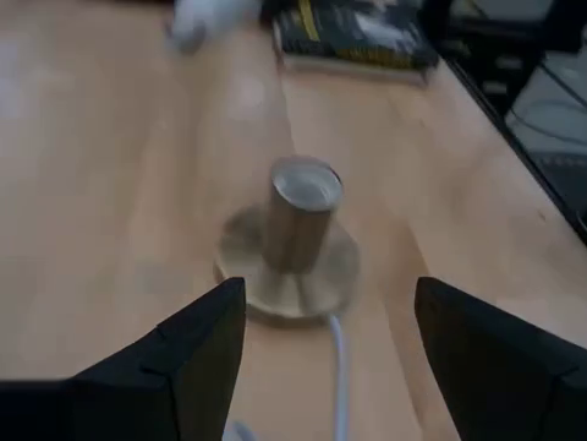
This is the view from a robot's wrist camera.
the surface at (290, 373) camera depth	21.7cm
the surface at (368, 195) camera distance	33.2cm
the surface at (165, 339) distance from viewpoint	6.8cm
